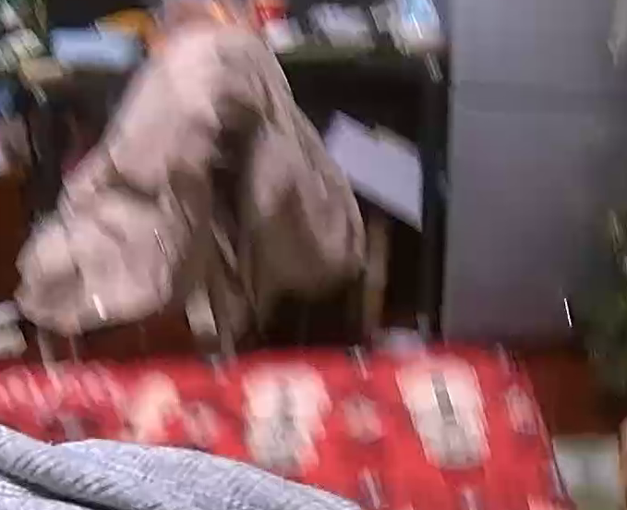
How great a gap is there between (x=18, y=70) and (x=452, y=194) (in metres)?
1.230

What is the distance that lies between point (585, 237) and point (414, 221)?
0.420 m

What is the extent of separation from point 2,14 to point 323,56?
1160mm

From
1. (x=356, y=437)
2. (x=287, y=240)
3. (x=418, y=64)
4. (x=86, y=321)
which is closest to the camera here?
(x=356, y=437)

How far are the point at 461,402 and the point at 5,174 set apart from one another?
1682mm

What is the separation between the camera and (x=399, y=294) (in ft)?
5.991

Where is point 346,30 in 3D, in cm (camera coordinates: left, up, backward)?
(-7.3, 55.7, -163.8)

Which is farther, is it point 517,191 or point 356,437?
point 517,191

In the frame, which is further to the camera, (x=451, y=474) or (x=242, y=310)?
(x=242, y=310)

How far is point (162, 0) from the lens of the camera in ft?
5.363

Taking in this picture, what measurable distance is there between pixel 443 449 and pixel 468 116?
1.160 m

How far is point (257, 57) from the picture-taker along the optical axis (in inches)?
45.57

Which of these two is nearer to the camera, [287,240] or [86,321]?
[86,321]

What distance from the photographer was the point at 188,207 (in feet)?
3.531

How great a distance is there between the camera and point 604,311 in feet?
4.481

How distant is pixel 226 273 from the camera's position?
3.902 ft

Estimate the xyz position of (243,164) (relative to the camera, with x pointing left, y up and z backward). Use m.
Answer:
(0.116, 0.151, -1.130)

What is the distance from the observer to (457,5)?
1432mm

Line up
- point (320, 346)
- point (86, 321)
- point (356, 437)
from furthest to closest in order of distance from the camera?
1. point (320, 346)
2. point (86, 321)
3. point (356, 437)

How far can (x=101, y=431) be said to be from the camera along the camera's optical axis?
529 millimetres

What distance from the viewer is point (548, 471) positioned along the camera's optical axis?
442mm

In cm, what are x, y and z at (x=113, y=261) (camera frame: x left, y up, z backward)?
(33.3, -0.2, -111.6)

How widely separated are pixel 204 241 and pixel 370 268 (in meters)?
0.706
